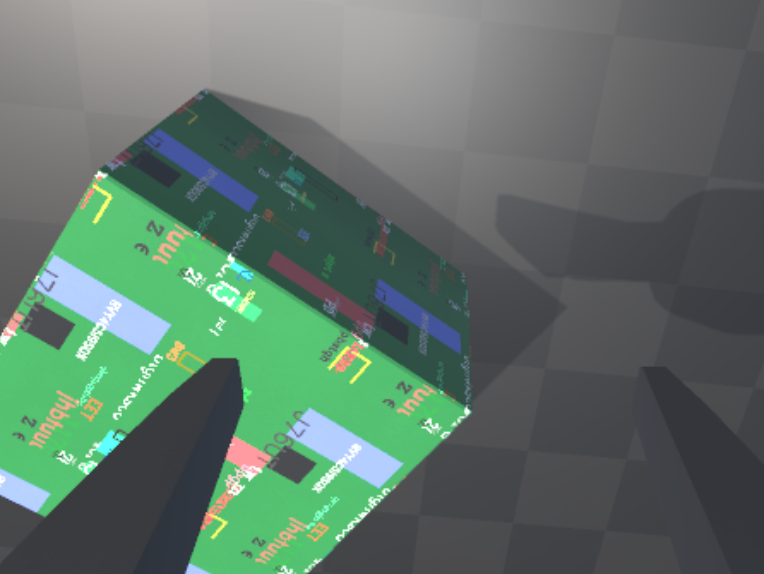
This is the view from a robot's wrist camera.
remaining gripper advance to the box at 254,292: 51 mm
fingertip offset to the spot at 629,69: Right: 66 mm / up: 30 mm / forward: 142 mm
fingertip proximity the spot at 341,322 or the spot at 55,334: The spot at 341,322
